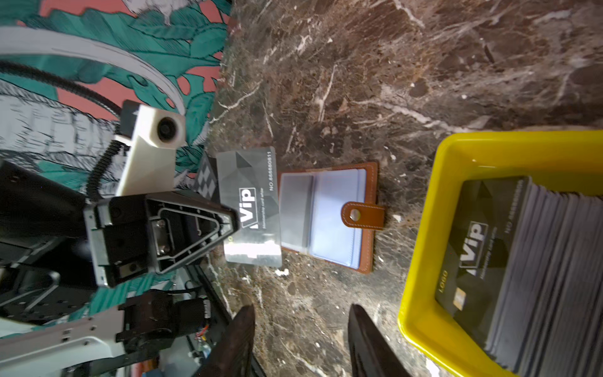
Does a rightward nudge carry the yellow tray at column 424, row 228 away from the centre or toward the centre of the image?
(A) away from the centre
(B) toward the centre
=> (A)
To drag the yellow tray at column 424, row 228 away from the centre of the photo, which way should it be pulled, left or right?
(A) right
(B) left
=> (A)
